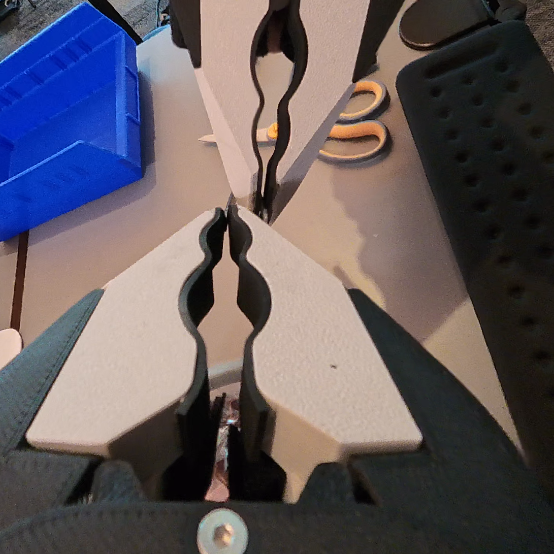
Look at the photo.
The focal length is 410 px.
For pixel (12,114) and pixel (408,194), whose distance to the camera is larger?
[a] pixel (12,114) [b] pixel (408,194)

[a]

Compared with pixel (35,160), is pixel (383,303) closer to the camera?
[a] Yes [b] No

[a]

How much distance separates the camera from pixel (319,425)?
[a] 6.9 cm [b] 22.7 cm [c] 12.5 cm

[a]

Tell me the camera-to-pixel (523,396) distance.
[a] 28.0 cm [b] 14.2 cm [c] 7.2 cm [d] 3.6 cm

[a]

